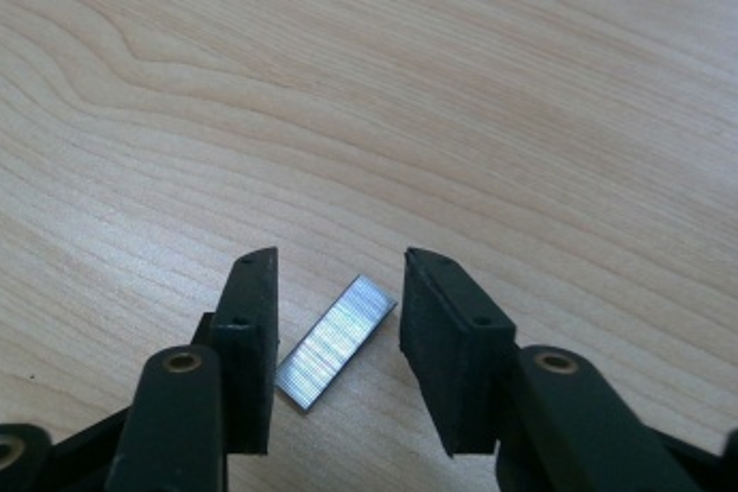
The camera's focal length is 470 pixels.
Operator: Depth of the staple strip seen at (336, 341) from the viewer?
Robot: 115 mm
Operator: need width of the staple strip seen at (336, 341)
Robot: 13 mm
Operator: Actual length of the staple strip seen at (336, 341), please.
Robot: 35 mm
